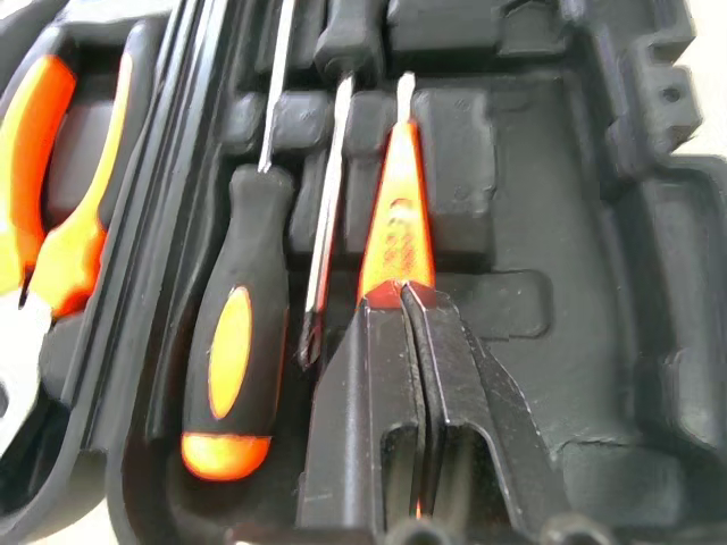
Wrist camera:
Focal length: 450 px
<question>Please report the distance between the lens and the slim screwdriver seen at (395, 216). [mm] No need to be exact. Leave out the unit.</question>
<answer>107</answer>
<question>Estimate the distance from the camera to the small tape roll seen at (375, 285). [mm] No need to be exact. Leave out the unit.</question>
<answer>no small tape roll visible</answer>
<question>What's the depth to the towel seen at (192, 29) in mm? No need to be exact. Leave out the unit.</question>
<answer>towel not visible</answer>
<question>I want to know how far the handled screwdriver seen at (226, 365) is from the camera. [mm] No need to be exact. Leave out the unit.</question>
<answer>104</answer>
